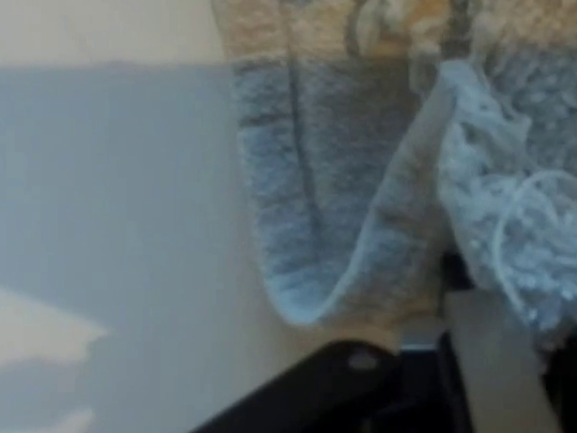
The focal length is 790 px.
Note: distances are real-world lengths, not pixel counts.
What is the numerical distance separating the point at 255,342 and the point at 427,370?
2.77 inches

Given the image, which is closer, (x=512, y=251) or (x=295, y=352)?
(x=512, y=251)

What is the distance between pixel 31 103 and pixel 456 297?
10.4 cm

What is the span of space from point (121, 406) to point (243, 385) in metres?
0.032

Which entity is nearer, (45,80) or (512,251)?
(512,251)

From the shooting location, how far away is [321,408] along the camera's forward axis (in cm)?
10.5

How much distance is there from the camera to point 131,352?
19.3 centimetres

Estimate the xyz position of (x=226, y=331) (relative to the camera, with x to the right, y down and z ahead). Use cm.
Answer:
(-1.4, 2.7, 18.7)

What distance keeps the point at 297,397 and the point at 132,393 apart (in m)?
0.098

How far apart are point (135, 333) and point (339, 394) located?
9.3 centimetres

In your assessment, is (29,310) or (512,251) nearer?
(512,251)

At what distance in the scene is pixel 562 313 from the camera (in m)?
0.131

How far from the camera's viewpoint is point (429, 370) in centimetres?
12.3

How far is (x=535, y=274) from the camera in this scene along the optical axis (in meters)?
0.128

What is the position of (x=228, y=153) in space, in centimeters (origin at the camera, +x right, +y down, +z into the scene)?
(-1.3, -1.4, 17.2)

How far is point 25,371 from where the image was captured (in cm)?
20.0

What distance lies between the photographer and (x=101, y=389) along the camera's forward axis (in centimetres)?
19.8

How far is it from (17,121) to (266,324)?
72 millimetres

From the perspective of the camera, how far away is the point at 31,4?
170 mm

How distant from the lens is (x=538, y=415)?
0.096m

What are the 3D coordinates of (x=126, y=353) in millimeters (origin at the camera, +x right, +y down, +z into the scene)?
(-38, 33, 194)
